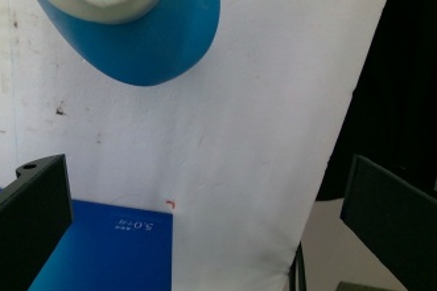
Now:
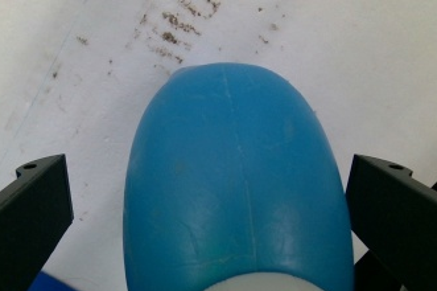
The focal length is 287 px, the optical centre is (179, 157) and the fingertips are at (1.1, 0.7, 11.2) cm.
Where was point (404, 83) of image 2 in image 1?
out of view
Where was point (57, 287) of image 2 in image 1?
[106, 208]
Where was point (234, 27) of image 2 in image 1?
out of view
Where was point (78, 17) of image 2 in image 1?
out of view
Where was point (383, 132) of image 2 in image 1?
out of view
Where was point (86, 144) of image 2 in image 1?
[70, 73]
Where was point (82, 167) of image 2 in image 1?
[77, 94]
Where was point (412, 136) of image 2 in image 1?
out of view
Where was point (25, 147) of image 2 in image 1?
[26, 100]
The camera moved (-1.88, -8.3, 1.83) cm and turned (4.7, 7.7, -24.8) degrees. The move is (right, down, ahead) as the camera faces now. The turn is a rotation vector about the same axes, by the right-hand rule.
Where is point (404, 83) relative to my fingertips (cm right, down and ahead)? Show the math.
Match in image 1: out of view, so can't triangulate
Depth ~ 21.3 cm
Right of the camera ~ 16.9 cm
Down from the camera ~ -5.6 cm
From the fingertips = (right, down, depth) - fingertips = (16.9, -5.6, 21.3) - (1.1, 0.7, 11.2) = (15.8, -6.3, 10.1) cm
Would the fingertips close on that exact spot? no
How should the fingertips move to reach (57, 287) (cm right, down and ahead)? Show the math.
Match in image 1: (106, 208)
Lens distortion: small
Without the rotation = (106, 208) rotated by (-4.7, -7.7, 24.8) degrees = (42, 189)
Shift in y = 189 - 287 = -98 px
Pixels from centre = 189 - 157 = 32 px
Depth = (focal length * move down - pixels from centre * move ahead) / shift = (287 * (-8.3) - 32 * 1.83) / (-98) = (-2382.1 - 58.56) / (-98) = -2440.66 / (-98) = 24.9 cm
Right of the camera ~ -10.7 cm
Down from the camera ~ 11.4 cm
From the fingertips = (right, down, depth) - fingertips = (-10.7, 11.4, 24.9) - (1.1, 0.7, 11.2) = (-11.8, 10.7, 13.7) cm
Would the fingertips close on that exact spot? no
